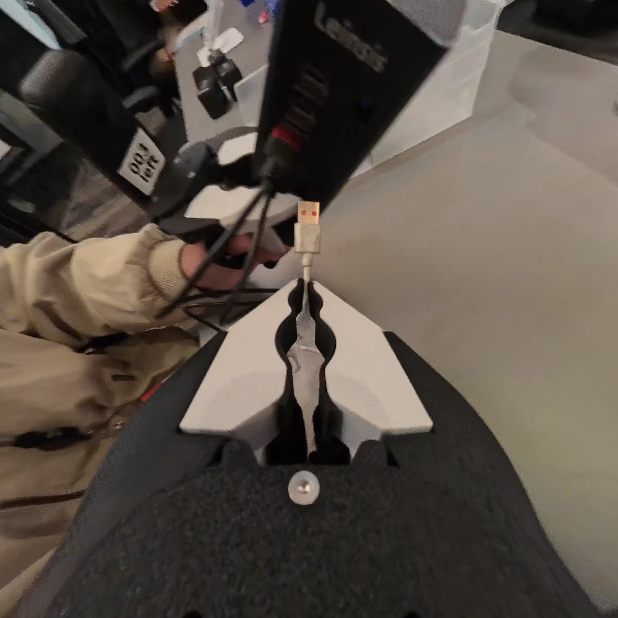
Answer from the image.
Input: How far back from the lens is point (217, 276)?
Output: I'd estimate 26.8 centimetres.
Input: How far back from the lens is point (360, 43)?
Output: I'd estimate 7.8 centimetres.
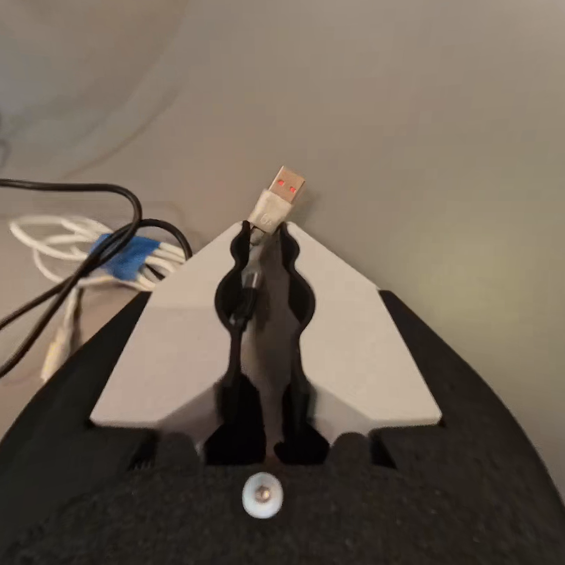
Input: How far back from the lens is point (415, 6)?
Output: I'd estimate 17.1 centimetres.
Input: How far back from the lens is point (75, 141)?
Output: I'd estimate 18.2 centimetres.
